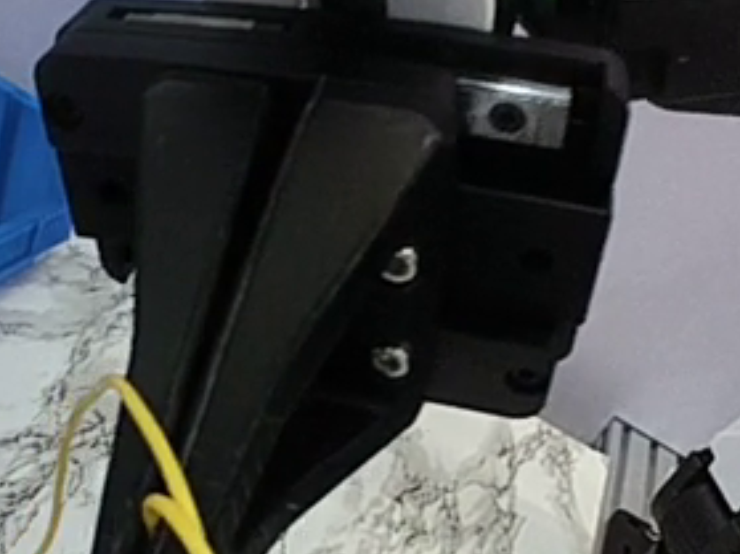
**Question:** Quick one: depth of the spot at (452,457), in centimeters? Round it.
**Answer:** 63

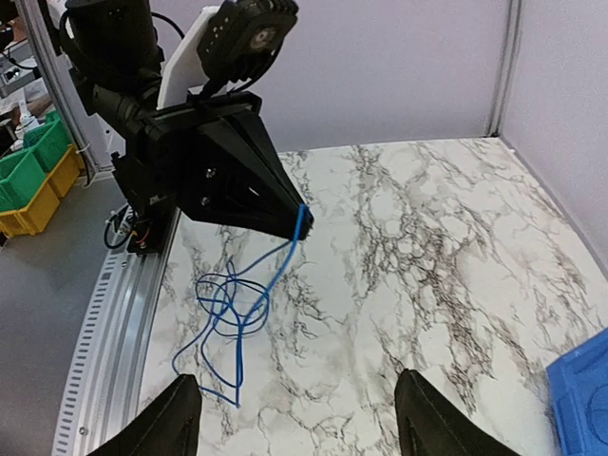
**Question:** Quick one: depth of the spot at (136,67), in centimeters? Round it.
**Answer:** 19

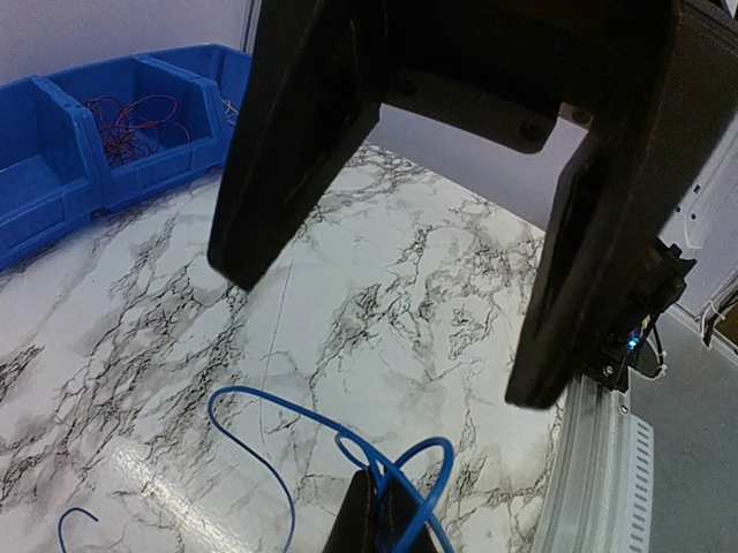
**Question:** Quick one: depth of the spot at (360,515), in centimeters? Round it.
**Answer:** 7

